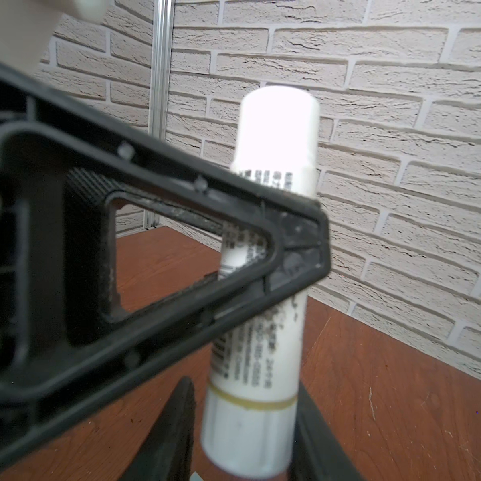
- range to the white glue stick at (249, 416): 0.064 m
- side offset the white glue stick at (249, 416): 0.004 m to the right
